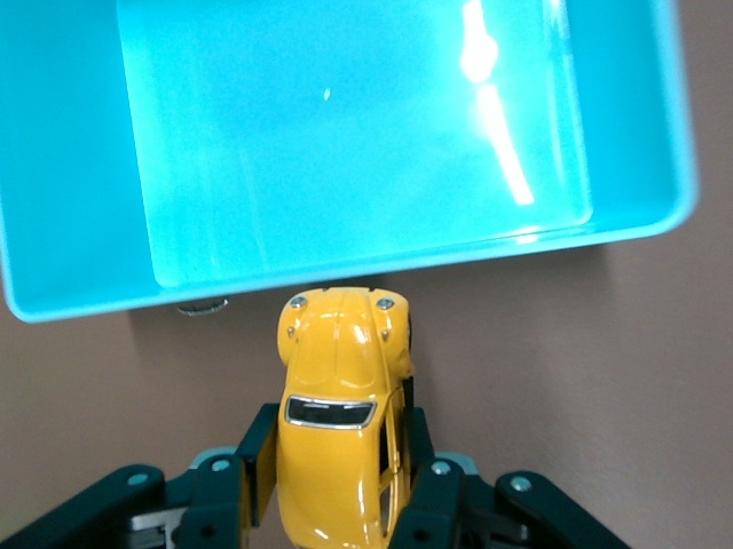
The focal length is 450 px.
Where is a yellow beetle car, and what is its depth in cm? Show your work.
Location: (341, 412)
Opposite edges: (280, 418), (401, 419)
Size in the image = √((401 − 280)² + (419 − 418)²) = 121 px
Real size ≈ 4.0 cm
Distance = focal length × real size / size in the image = 450 × 4.0 / 121 = 14.9 cm
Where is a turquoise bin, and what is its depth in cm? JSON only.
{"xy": [69, 160], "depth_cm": 26.9}
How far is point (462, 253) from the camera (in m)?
0.197
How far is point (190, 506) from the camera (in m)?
0.095
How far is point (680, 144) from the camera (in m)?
0.162
